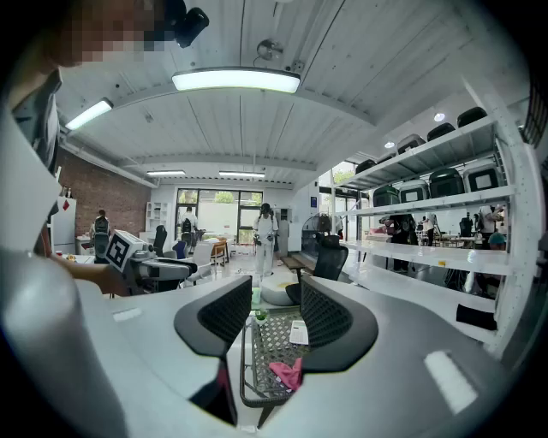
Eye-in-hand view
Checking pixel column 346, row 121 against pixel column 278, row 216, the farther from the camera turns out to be pixel column 278, row 216.
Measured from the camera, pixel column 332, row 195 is 187 centimeters away.
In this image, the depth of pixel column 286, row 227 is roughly 467 centimeters.
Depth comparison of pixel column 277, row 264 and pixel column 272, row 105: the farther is pixel column 277, row 264.
